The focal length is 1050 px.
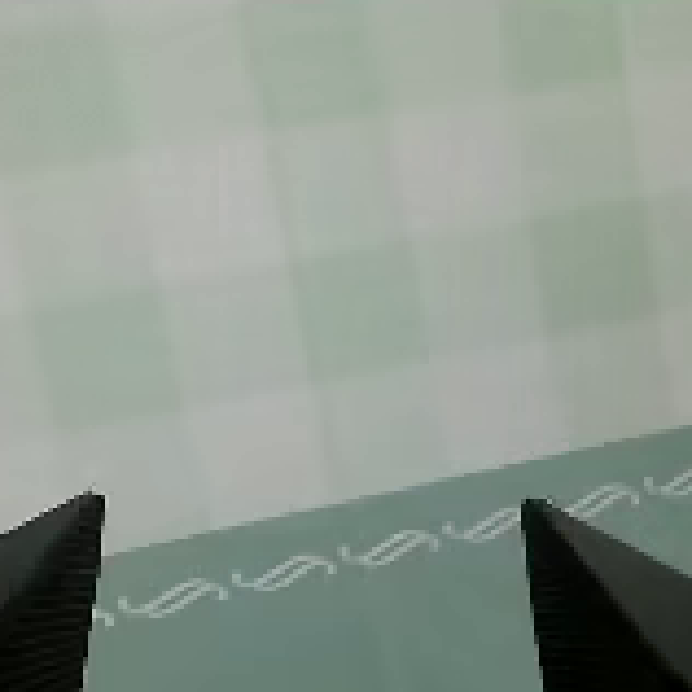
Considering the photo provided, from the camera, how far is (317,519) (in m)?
0.33

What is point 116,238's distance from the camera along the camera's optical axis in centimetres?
30.9

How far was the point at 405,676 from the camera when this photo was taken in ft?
1.10

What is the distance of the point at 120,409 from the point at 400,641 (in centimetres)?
11.6

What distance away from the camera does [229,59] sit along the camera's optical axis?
0.31 m

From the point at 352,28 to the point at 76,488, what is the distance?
16.1 centimetres

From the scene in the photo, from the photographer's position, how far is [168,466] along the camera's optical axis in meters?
0.32

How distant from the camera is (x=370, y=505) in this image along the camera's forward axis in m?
0.33

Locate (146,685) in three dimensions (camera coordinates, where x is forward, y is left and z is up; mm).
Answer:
(318, 61, -104)

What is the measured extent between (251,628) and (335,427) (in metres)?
0.07

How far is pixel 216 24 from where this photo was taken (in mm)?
311

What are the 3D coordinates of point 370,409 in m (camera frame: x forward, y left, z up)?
(0.328, -0.007, -0.020)

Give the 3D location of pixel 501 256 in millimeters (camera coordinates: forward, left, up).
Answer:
(334, -49, 28)

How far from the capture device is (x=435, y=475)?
1.094ft

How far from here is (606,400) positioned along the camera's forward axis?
0.34 metres

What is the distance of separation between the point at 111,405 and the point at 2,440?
3.3 centimetres

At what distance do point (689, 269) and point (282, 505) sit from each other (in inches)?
6.05

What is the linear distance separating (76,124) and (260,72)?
0.06 metres
